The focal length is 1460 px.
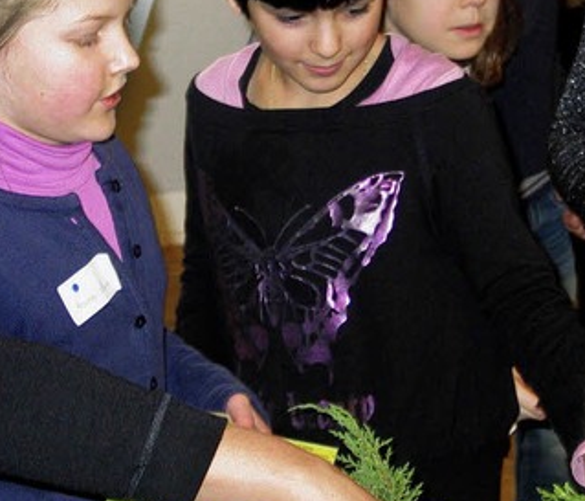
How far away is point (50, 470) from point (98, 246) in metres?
0.45

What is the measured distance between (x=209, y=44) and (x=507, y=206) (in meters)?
2.83

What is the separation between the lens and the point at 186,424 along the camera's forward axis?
4.05 ft

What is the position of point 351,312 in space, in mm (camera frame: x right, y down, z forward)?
(75, 79, 1856)

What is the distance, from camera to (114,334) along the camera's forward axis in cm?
163

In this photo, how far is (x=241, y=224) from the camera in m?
1.91

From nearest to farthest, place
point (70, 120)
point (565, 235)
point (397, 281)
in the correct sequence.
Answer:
point (70, 120), point (397, 281), point (565, 235)

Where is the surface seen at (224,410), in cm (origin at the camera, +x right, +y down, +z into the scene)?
(-8, 19, 171)

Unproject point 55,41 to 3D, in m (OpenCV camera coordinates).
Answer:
(-0.25, -0.22, 1.55)

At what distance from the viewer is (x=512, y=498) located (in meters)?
3.24

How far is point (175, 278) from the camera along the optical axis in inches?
178

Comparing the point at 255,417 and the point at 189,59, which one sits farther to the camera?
the point at 189,59

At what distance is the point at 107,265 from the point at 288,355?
13.9 inches

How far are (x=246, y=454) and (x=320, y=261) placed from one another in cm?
65

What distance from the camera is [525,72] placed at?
2700 mm

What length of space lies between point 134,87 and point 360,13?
2769mm

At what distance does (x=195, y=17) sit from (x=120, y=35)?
2.88 meters

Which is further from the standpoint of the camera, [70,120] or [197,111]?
[197,111]

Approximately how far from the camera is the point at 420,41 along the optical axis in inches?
92.6

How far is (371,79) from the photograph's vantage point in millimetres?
1902

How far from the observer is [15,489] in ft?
5.05

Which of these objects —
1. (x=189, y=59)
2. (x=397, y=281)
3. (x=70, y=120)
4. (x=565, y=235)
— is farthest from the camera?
(x=189, y=59)

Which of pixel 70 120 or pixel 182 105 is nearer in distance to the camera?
pixel 70 120
